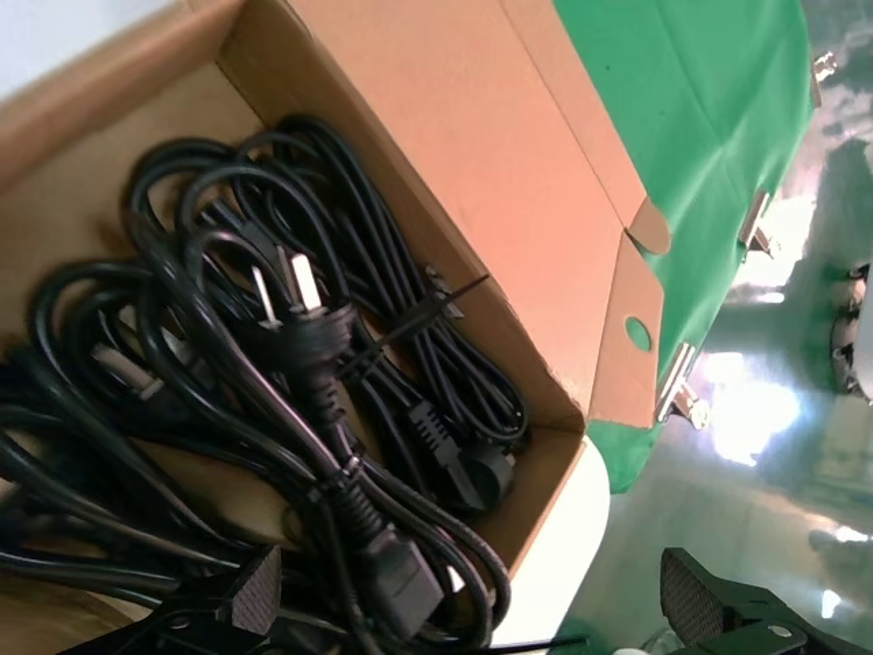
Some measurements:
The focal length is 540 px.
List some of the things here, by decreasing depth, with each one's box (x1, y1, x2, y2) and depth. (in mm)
metal binder clip: [738, 190, 771, 254]; 518 mm
green cloth: [555, 0, 813, 493]; 477 mm
metal binder clip: [656, 343, 709, 430]; 447 mm
brown cardboard box: [0, 0, 668, 570]; 265 mm
black power cable: [0, 117, 528, 654]; 164 mm

